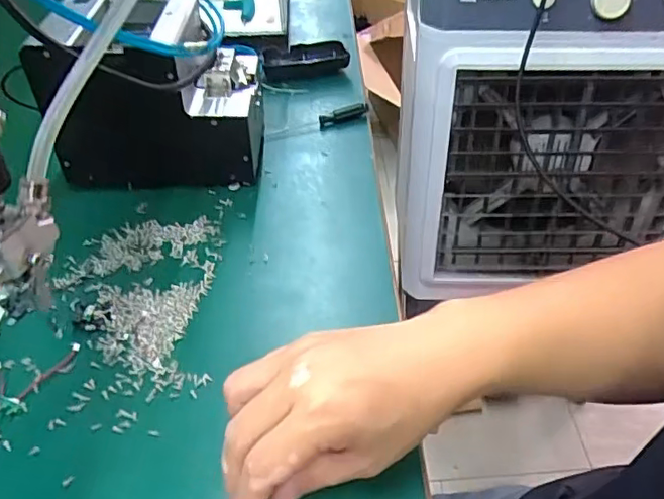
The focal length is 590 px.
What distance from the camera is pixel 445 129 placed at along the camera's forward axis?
772mm

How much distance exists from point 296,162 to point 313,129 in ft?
0.21

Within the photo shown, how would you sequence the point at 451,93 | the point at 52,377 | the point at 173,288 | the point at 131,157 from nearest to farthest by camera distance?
the point at 52,377 < the point at 173,288 < the point at 131,157 < the point at 451,93

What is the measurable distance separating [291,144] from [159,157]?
0.14m

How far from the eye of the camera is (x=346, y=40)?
78.5 centimetres

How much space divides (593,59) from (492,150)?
0.525ft

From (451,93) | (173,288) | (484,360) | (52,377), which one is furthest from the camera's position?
(451,93)

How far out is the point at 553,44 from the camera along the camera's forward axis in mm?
655

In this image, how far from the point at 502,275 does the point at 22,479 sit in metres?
0.70

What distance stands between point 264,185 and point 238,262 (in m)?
0.10

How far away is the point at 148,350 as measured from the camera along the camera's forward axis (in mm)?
441

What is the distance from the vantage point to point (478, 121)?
0.73 m

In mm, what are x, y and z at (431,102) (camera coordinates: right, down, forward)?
(126, -186, 740)

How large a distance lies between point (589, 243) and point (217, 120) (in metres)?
0.63

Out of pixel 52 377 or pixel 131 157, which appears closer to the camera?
pixel 52 377

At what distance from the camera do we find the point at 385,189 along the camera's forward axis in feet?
5.38

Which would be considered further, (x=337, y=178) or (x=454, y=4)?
(x=454, y=4)

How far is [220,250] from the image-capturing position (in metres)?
0.52

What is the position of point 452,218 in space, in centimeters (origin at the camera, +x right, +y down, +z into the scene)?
(17.4, -4.4, 84.5)

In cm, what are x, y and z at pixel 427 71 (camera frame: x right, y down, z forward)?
(11.4, -21.4, 69.9)

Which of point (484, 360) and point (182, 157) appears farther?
point (182, 157)

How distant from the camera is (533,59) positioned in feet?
2.17

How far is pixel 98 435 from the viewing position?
394mm
